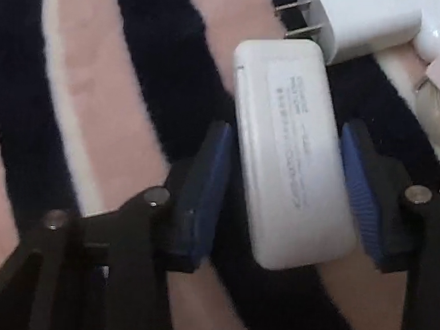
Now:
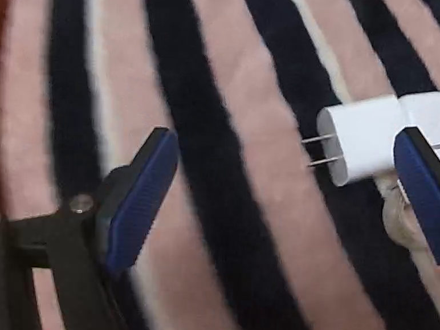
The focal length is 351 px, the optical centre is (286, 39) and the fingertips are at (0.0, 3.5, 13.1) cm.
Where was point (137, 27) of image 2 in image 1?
out of view
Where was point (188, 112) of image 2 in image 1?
out of view
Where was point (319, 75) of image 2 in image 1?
out of view
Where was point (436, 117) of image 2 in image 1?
out of view
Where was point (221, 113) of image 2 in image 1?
out of view
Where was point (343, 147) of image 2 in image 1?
[329, 14]
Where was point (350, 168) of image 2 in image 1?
[339, 35]
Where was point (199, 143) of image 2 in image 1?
[152, 28]
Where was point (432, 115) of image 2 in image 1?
out of view
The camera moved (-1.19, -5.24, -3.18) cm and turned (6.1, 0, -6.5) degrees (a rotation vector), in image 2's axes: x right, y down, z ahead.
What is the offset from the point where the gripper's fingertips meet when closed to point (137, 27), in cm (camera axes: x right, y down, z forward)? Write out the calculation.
In image 1: out of view, so can't triangulate
Depth by eye ≈ 21.2 cm
Right of the camera ≈ -9.7 cm
Down from the camera ≈ -0.7 cm
Offset = (right, down, depth) - fingertips = (-9.7, -0.7, 21.2) - (0.0, 3.5, 13.1) = (-9.7, -4.2, 8.1) cm
Would closing now pinch that exact spot? no
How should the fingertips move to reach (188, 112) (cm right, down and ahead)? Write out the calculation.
In image 1: out of view, so can't triangulate
Depth by eye ≈ 18.8 cm
Right of the camera ≈ -5.5 cm
Down from the camera ≈ 4.1 cm
Offset = (right, down, depth) - fingertips = (-5.5, 4.1, 18.8) - (0.0, 3.5, 13.1) = (-5.5, 0.6, 5.7) cm
Would closing now pinch that exact spot? no
